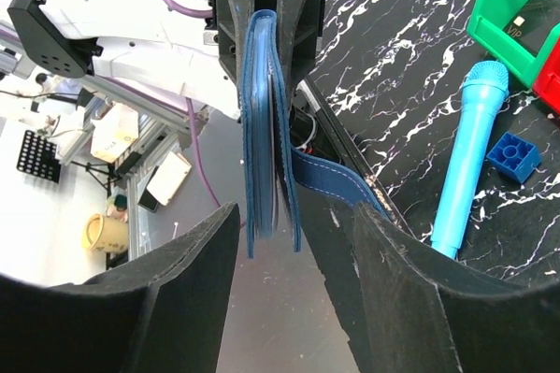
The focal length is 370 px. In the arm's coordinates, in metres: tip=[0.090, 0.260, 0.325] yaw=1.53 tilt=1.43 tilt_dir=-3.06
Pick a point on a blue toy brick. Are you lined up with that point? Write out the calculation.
Blue toy brick: at (514, 157)
Spot straight below the gripper: (497, 304)
Offset right in the image ≈ 0.058 m
Offset up in the image ≈ 0.127 m
Image right, in the arm's axes = (cos(yaw), sin(yaw)) = (cos(1.53), sin(1.53)) = (0.041, 0.999)
Image up, in the arm's axes = (-sin(yaw), cos(yaw)) = (-0.999, 0.041)
Move = offset right × image right + offset up × image up = 0.058 × (0.041, 0.999) + 0.127 × (-0.999, 0.041) = (-0.124, 0.063) m
Goal = tip + move = (0.090, 0.260) + (-0.124, 0.063) = (-0.034, 0.323) m
Distance to move = √((-0.124)² + 0.063²) = 0.139 m
Lined up (within 0.02 m)? 0.139 ≥ 0.02, so no
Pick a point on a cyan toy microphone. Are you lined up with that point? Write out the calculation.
Cyan toy microphone: at (484, 92)
Spot straight below the gripper: (497, 304)
Offset right in the image ≈ 0.050 m, after correcting for the viewing angle (in raw pixels, the point is left of the landing spot)
Offset up in the image ≈ 0.210 m
Image right, in the arm's axes = (cos(yaw), sin(yaw)) = (cos(1.53), sin(1.53)) = (0.041, 0.999)
Image up, in the arm's axes = (-sin(yaw), cos(yaw)) = (-0.999, 0.041)
Move = offset right × image right + offset up × image up = 0.050 × (0.041, 0.999) + 0.210 × (-0.999, 0.041) = (-0.208, 0.059) m
Goal = tip + move = (0.090, 0.260) + (-0.208, 0.059) = (-0.118, 0.319) m
Distance to move = √((-0.208)² + 0.059²) = 0.216 m
Lined up (within 0.02 m)? 0.216 ≥ 0.02, so no
